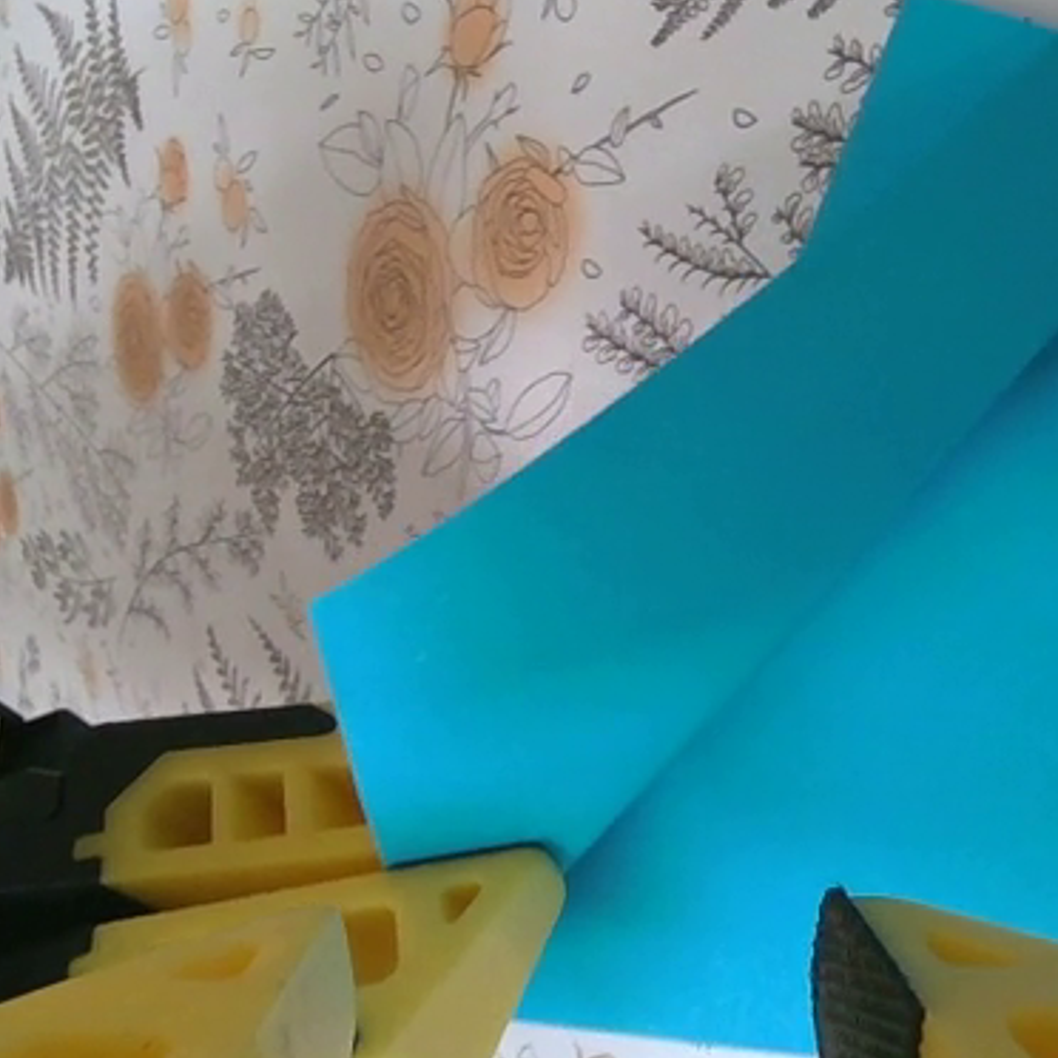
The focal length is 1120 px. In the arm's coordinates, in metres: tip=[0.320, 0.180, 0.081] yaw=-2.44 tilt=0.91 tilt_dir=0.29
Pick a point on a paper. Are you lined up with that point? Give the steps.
Paper: at (1025, 587)
Spot straight below the gripper: (999, 770)
Gap right in the picture ≈ 0.003 m
Gap up in the picture ≈ 0.024 m
Picture right, in the arm's axes = (cos(yaw), sin(yaw)) = (cos(-2.44), sin(-2.44)) = (-0.764, -0.645)
Picture up, in the arm's axes = (-sin(yaw), cos(yaw)) = (0.645, -0.764)
Move = gap right × picture right + gap up × picture up = 0.003 × (-0.764, -0.645) + 0.024 × (0.645, -0.764) = (0.013, -0.020) m
Goal = tip + move = (0.320, 0.180) + (0.013, -0.020) = (0.333, 0.160) m
Distance to move = √(0.013² + (-0.020)²) = 0.024 m
Lined up (within 0.02 m)? 0.024 ≥ 0.02, so no
